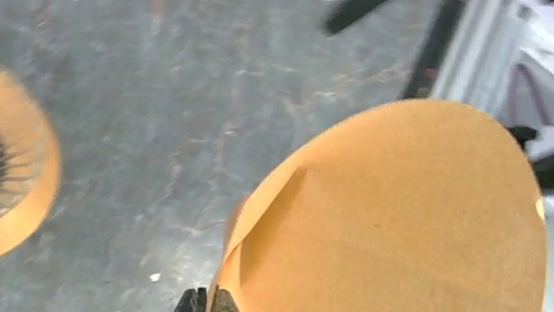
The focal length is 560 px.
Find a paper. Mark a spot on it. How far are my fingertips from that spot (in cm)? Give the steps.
Where the fingertips would meet: pixel (207, 298), depth ≈ 14.9 cm
Paper: pixel (380, 275), depth ≈ 14.4 cm
Forward = object depth − fingertip depth = 14.4 − 14.9 = -0.5 cm
Right of the fingertips ≈ 4.5 cm
Down from the fingertips ≈ -0.6 cm
Straight-line distance = √(forward² + right² + down²) = √((-0.5)² + 4.5² + (-0.6)²) = 4.6 cm
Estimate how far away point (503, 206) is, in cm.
13.5
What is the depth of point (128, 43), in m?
0.52
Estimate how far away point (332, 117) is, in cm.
58.2
